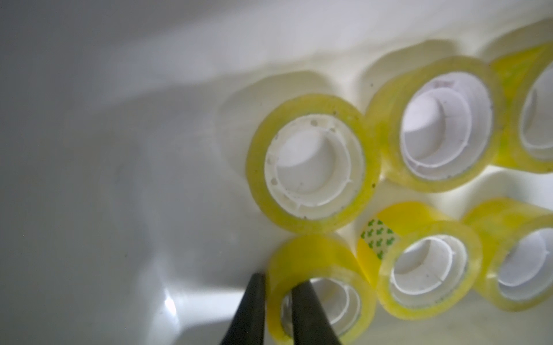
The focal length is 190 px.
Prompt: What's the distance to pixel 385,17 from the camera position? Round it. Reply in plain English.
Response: I'd say 3 inches.

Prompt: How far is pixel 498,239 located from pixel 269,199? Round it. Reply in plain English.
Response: I get 4 inches.

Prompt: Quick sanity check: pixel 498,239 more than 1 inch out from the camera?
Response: Yes.

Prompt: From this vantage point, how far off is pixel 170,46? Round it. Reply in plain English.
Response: Close to 3 inches.

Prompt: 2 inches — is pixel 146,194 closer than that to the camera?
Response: No.

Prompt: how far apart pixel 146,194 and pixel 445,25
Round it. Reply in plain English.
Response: Roughly 5 inches in a straight line.

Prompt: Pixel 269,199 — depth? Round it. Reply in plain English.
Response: That's 3 inches.

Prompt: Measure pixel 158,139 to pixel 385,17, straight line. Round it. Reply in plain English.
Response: That's roughly 4 inches.

